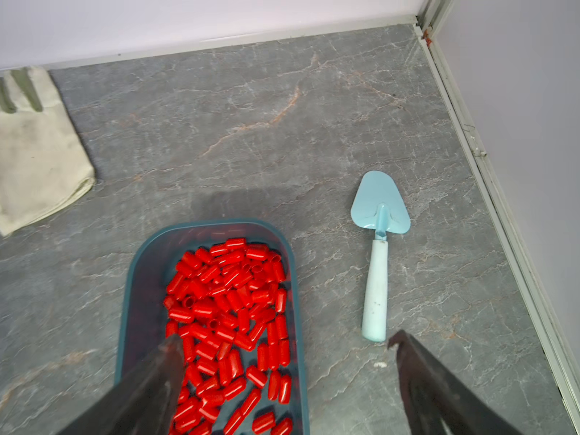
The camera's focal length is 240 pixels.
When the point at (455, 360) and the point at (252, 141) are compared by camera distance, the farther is the point at (252, 141).
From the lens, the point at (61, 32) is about thirty-six centimetres away.
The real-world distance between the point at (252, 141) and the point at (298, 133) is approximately seven centimetres.
